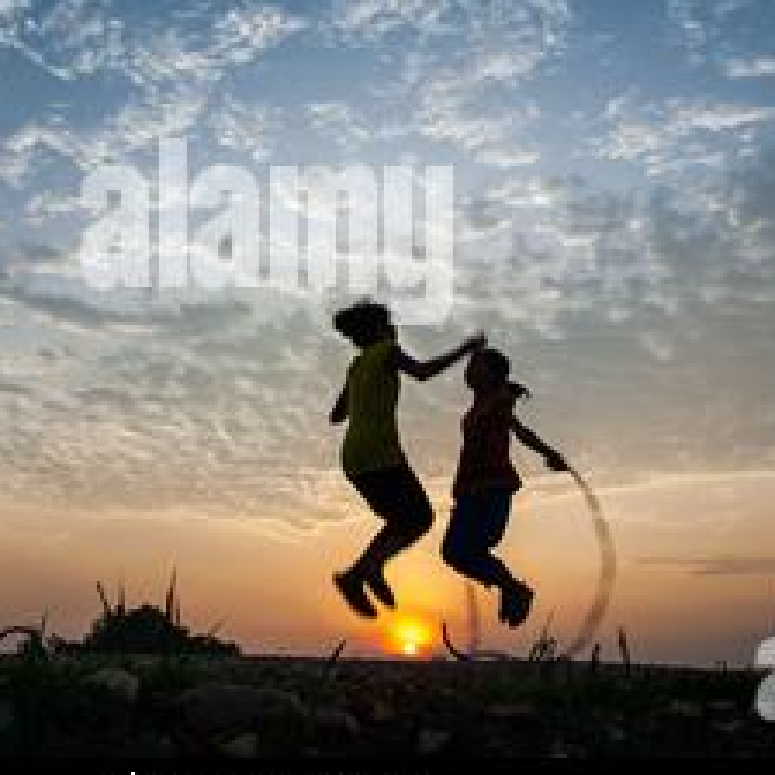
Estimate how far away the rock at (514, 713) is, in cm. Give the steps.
Edges: (484, 714), (538, 712)
True size: about 29.4 cm
Size in pixels = sqrt((538 - 484)^2 + (714 - 712)^2) = 54 px
Focal length: about 1050 px
Distance = focal length * true size / size in pixels = 1050 * 29.4 / 54 = 571.7 cm
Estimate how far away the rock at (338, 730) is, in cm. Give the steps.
Edges: (314, 730), (362, 730)
True size: about 24.3 cm
Size in pixels = 362 - 314 = 48 px
Distance = focal length * true size / size in pixels = 1050 * 24.3 / 48 = 531.6 cm
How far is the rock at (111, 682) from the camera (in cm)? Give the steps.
Edges: (90, 673), (138, 697)
True size: about 30.8 cm
Size in pixels = sqrt((138 - 90)^2 + (697 - 673)^2) = 54 px
Distance = focal length * true size / size in pixels = 1050 * 30.8 / 54 = 598.9 cm
